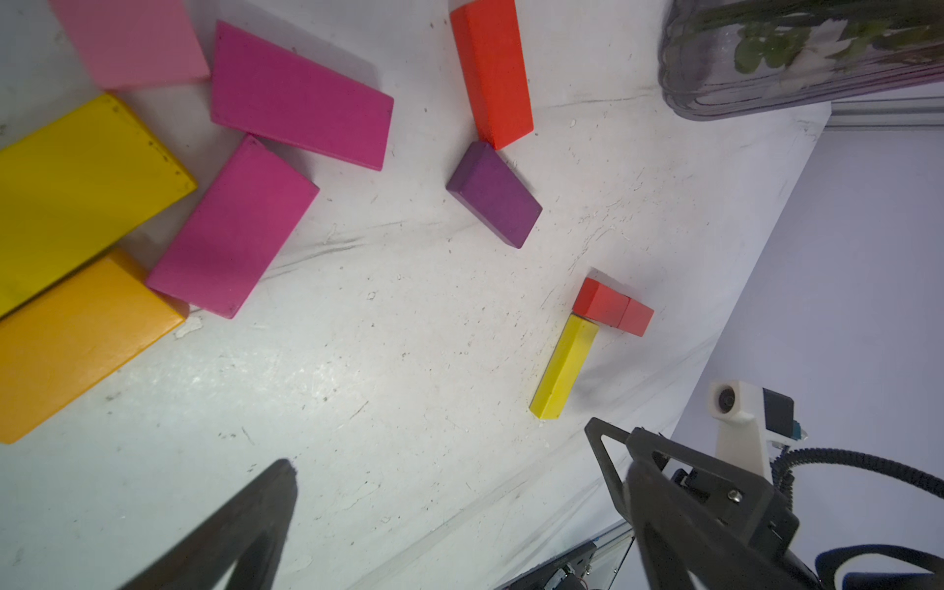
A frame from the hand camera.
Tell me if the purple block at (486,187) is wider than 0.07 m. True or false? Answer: false
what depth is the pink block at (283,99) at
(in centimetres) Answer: Estimated at 12 cm.
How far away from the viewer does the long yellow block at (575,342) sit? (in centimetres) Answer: That's 28 cm.
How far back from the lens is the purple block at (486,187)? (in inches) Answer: It's 7 in away.
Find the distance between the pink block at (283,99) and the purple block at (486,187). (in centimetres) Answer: I get 10 cm.
